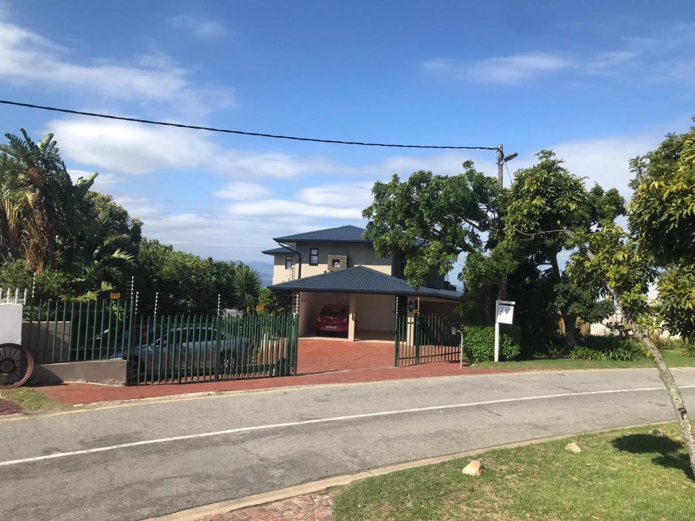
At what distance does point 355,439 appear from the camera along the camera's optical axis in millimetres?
8383

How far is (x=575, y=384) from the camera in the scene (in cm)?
1454

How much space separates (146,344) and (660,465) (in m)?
11.3

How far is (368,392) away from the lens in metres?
12.7

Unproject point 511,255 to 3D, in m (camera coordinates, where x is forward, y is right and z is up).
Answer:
(17.67, 5.53, 0.17)

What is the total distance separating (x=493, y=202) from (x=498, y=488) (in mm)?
14224

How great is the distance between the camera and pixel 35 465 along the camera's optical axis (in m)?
6.79

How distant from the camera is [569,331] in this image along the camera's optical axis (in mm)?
20922

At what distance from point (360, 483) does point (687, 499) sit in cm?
353

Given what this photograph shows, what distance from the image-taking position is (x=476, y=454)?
746 cm

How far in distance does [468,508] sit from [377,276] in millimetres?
21911

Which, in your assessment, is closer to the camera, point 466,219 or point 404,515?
point 404,515

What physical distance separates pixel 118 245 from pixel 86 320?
38.7 ft

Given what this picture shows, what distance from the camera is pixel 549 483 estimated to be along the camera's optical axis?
6.13 metres

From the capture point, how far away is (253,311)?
94.6 feet

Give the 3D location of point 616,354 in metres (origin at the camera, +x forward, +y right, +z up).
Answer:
(20.03, 10.28, -3.60)

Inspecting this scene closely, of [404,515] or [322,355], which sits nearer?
[404,515]

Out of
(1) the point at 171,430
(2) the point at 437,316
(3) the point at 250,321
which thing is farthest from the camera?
(2) the point at 437,316

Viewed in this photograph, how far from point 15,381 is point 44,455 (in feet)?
16.3

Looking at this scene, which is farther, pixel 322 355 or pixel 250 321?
pixel 322 355

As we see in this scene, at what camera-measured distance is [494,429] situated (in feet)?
30.3

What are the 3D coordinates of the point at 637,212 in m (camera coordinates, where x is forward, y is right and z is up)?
(5.83, 3.22, 0.53)

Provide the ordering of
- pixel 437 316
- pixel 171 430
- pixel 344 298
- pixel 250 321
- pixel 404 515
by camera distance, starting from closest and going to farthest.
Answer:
1. pixel 404 515
2. pixel 171 430
3. pixel 250 321
4. pixel 437 316
5. pixel 344 298
